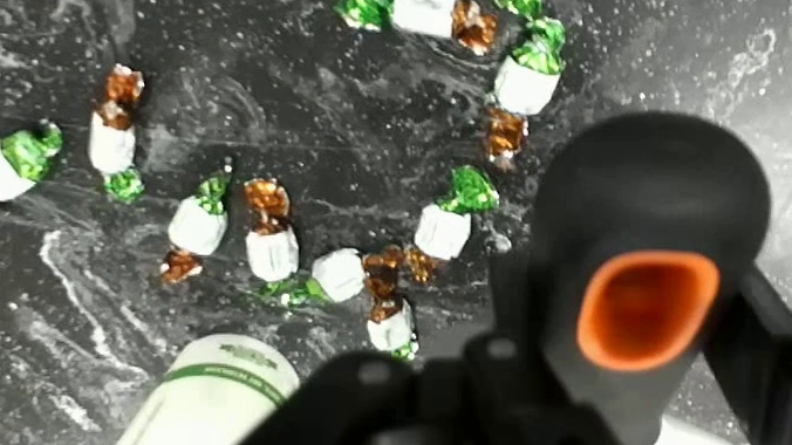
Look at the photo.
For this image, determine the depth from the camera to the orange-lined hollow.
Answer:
Roughly 14.9 centimeters from the viewpoint.
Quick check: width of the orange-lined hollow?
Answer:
Best guess: 2.2 centimeters.
